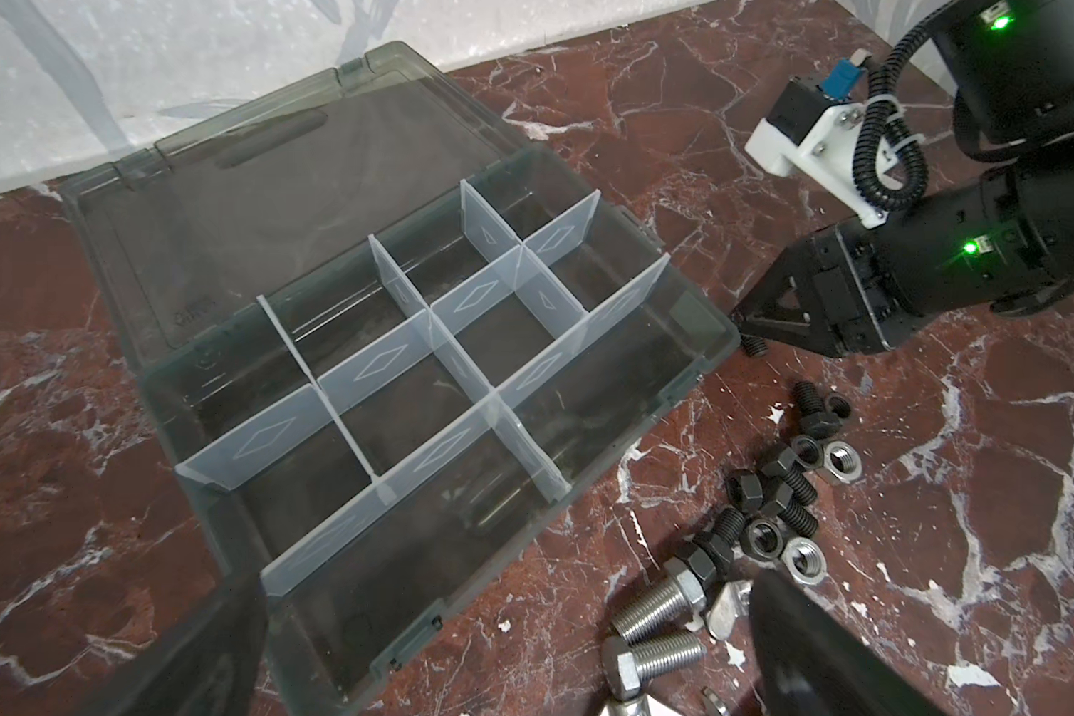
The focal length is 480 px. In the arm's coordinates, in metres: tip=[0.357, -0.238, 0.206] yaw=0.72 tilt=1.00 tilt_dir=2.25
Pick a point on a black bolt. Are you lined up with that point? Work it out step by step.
Black bolt: pixel (753, 344)
Spot straight below the gripper: (481, 622)
Offset right in the picture ≈ 0.192 m
Offset up in the picture ≈ 0.161 m
Picture right, in the arm's axes = (cos(yaw), sin(yaw)) = (cos(0.72), sin(0.72)) = (0.752, 0.659)
Picture up, in the arm's axes = (-sin(yaw), cos(yaw)) = (-0.659, 0.752)
Move = offset right × picture right + offset up × picture up = 0.192 × (0.752, 0.659) + 0.161 × (-0.659, 0.752) = (0.038, 0.248) m
Goal = tip + move = (0.357, -0.238) + (0.038, 0.248) = (0.395, 0.010) m
Distance to move = √(0.038² + 0.248²) = 0.251 m
Lined up (within 0.02 m)? 0.251 ≥ 0.02, so no
